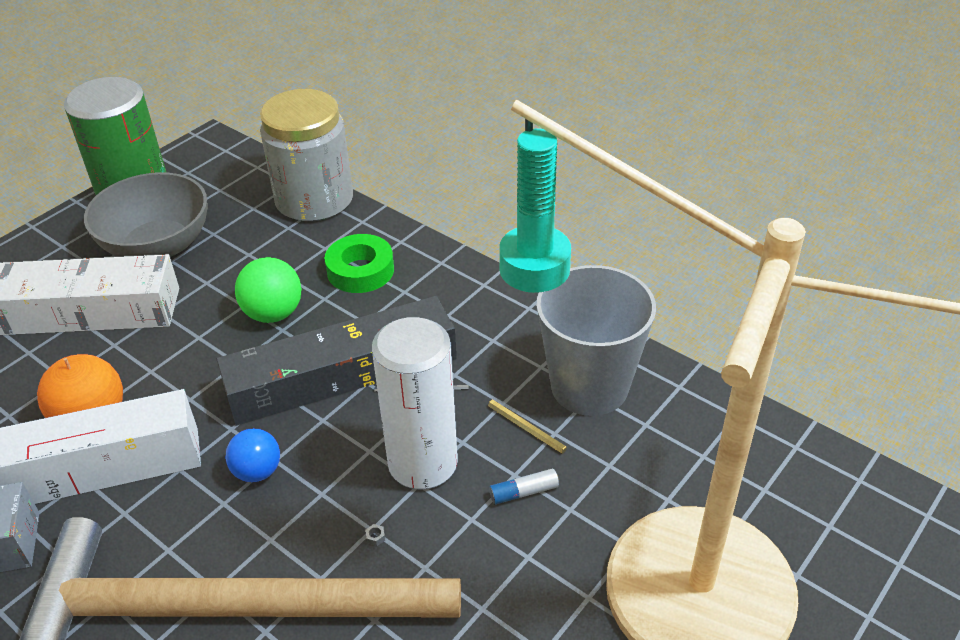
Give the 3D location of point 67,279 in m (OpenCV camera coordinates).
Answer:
(-0.359, -0.035, 0.866)

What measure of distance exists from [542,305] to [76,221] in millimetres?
514

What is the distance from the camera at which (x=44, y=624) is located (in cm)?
64.2

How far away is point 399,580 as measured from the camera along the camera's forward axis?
66.2 centimetres

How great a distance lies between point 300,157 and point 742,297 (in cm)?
146.3

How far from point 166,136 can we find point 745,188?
1.537 meters

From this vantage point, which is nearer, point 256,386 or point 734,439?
point 734,439

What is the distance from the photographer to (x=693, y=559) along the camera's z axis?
0.653 metres

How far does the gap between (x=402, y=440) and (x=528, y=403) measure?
13.9 centimetres

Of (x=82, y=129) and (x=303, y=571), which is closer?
(x=303, y=571)

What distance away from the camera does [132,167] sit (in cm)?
97.9

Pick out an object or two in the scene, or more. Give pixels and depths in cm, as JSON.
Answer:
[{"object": "nut", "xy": [375, 530], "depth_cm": 71.6}]

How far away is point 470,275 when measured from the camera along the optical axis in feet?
3.020

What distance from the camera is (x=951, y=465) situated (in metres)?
1.838

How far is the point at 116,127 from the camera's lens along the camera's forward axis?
0.945m

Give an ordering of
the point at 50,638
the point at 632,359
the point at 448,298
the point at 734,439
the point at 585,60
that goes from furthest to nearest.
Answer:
the point at 585,60
the point at 448,298
the point at 632,359
the point at 50,638
the point at 734,439

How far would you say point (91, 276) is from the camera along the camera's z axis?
0.868m

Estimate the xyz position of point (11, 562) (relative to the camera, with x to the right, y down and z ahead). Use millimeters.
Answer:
(-328, 170, 696)
